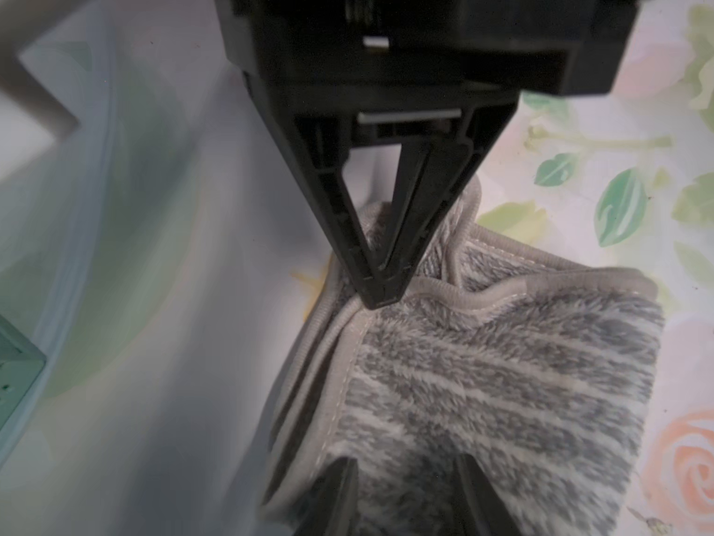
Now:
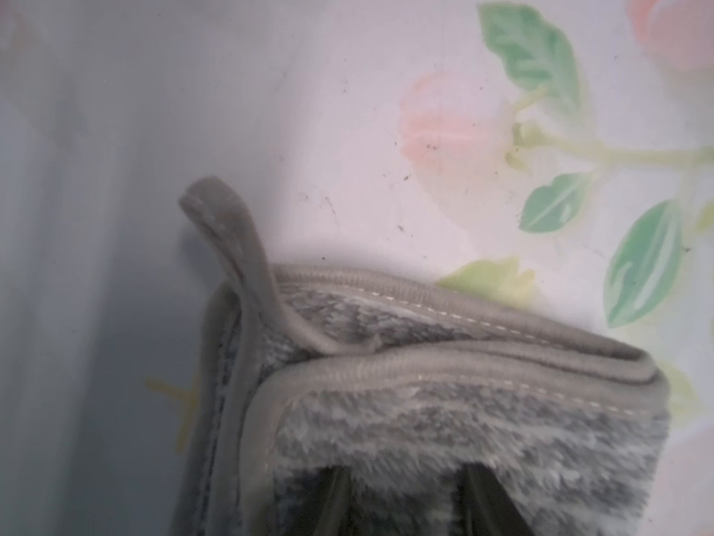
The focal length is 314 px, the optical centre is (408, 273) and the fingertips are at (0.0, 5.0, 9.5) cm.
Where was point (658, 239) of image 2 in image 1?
[628, 191]
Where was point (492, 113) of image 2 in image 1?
[515, 121]
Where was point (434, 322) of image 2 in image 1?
[486, 252]
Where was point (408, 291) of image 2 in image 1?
[471, 229]
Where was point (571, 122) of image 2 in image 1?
[564, 125]
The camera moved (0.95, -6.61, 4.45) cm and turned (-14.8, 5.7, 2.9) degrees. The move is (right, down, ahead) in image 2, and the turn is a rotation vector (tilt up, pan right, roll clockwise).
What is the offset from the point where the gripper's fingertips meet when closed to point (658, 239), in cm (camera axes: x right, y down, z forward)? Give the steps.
In image 1: (628, 191)
Lens distortion: small
Without the rotation = (628, 191) rotated by (14.8, -5.7, -2.9) degrees = (599, 93)
Disparity in y = 93 - 239 = -146 px
Pixels from centre = 93 - 273 = -180 px
Depth = (focal length * move down - pixels from centre * move ahead) / disparity = (314 * (-6.61) - (-180) * 4.45) / (-146) = (-2075.54 - (-801)) / (-146) = -1274.54 / (-146) = 8.7 cm
Right of the camera = (x - centre x) * depth / focal length = (658 - 408) * 8.7 / 314 = 6.9 cm
Down from the camera = (y - centre y) * depth / focal length = (239 - 273) * 8.7 / 314 = -0.9 cm
From the fingertips = (right, down, depth) - fingertips = (6.9, -0.9, 8.7) - (0.0, 5.0, 9.5) = (6.9, -5.9, -0.8) cm
Is that point where the fingertips would close? no
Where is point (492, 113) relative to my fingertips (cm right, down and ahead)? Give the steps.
In image 1: (515, 121)
Lens distortion: small
Without the rotation = (515, 121) rotated by (14.8, -5.7, -2.9) degrees = (486, 5)
Disparity in y = 5 - 113 = -108 px
Pixels from centre = 5 - 273 = -268 px
Depth = (focal length * move down - pixels from centre * move ahead) / disparity = (314 * (-6.61) - (-268) * 4.45) / (-108) = (-2075.54 - (-1192.6)) / (-108) = -882.94 / (-108) = 8.2 cm
Right of the camera ~ 2.2 cm
Down from the camera ~ -4.0 cm
From the fingertips = (right, down, depth) - fingertips = (2.2, -4.0, 8.2) - (0.0, 5.0, 9.5) = (2.2, -9.0, -1.3) cm
Is that point where the fingertips would close? no
